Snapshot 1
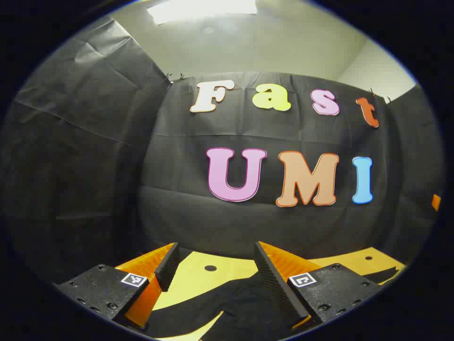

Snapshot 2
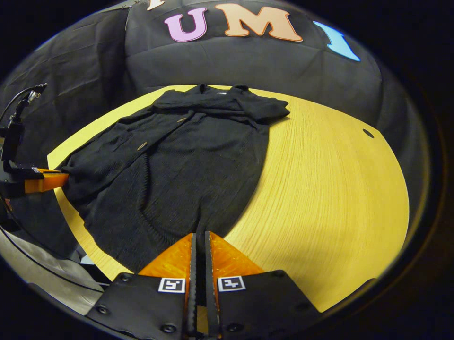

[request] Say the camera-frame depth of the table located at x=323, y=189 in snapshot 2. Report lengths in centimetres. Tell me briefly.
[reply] 19.0 centimetres or so.
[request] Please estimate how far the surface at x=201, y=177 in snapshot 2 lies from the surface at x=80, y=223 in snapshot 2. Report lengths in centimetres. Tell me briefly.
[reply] Roughly 18.3 centimetres in a straight line.
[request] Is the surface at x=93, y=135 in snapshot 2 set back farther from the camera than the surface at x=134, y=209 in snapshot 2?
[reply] Yep
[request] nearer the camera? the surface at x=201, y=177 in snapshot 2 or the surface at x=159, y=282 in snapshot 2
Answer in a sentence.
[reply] It's the surface at x=159, y=282 in snapshot 2.
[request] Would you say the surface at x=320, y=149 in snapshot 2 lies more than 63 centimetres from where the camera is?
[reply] Nope
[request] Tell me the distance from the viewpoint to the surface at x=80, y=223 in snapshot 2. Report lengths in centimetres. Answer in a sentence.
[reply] I'd estimate 12.3 centimetres.
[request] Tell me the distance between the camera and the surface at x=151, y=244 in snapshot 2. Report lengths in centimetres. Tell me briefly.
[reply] About 11.9 centimetres from the camera.
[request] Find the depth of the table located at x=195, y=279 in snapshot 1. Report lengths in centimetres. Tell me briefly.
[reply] Around 40.0 centimetres.
